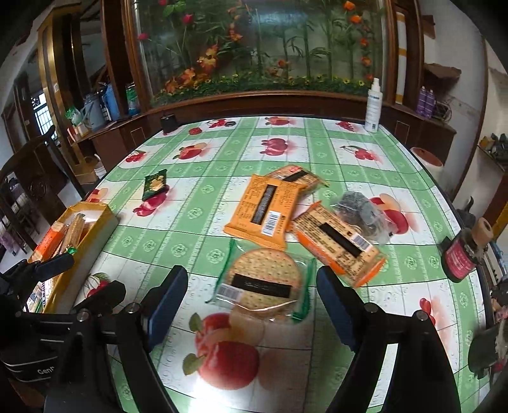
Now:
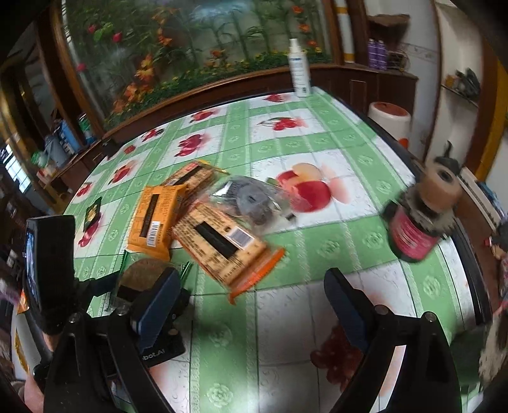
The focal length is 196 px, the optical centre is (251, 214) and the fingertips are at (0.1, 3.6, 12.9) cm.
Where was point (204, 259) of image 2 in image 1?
[335, 255]
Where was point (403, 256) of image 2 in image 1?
[450, 276]
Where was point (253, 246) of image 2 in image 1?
[371, 251]
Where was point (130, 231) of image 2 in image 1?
[232, 214]
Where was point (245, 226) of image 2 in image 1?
[359, 235]
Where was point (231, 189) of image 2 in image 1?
[355, 202]
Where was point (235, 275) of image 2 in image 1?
[361, 271]
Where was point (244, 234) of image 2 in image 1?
[364, 240]
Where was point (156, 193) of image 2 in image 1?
[273, 185]
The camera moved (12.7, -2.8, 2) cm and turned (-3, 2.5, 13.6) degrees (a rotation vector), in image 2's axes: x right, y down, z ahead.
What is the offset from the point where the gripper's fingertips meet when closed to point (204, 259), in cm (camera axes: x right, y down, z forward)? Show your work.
Match in image 1: (335, 255)
Lens distortion: too large to triangulate
Depth ≈ 17.1 cm
Right of the camera ≈ -4.3 cm
Down from the camera ≈ 4.0 cm
Offset = (right, down, depth) − fingertips = (-4.3, 4.0, 17.1) − (0.1, 3.6, 12.9) = (-4.4, 0.4, 4.2) cm
Between the fingers? no
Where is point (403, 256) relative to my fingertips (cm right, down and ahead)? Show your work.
Match in image 1: (450, 276)
Lens distortion: too large to triangulate
Depth ≈ 13.5 cm
Right of the camera ≈ 13.7 cm
Down from the camera ≈ 3.8 cm
Offset = (right, down, depth) − fingertips = (13.7, 3.8, 13.5) − (0.1, 3.6, 12.9) = (13.6, 0.2, 0.6) cm
Between the fingers? no
